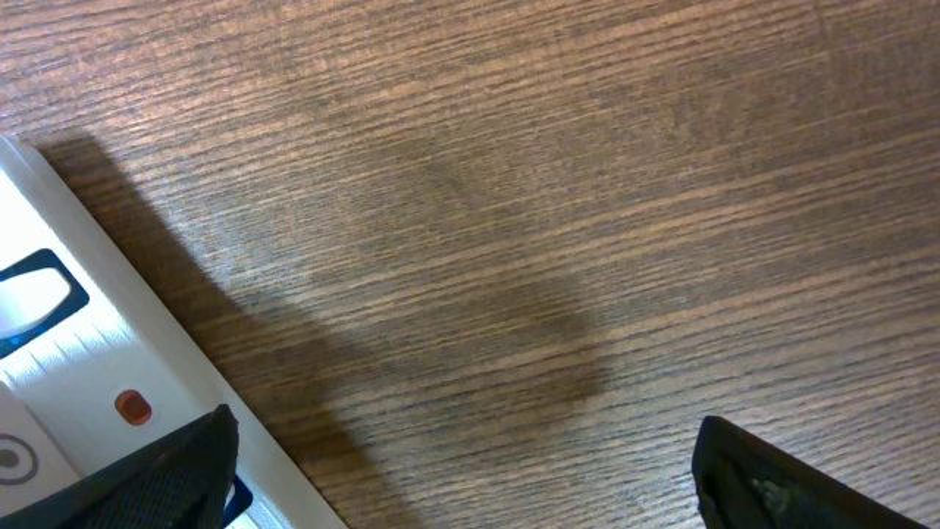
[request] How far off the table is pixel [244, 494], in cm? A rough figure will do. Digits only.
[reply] 2
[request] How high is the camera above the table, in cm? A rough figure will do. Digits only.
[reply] 12
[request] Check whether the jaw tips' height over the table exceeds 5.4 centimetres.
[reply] No
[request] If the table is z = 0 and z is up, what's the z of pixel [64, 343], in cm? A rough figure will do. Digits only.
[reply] 2
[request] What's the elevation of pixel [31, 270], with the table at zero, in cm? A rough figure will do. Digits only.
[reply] 2
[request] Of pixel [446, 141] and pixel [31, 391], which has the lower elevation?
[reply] pixel [446, 141]
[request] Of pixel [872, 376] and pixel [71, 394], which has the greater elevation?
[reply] pixel [71, 394]
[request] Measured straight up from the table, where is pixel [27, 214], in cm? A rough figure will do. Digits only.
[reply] 2
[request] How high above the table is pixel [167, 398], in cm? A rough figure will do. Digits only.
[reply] 2
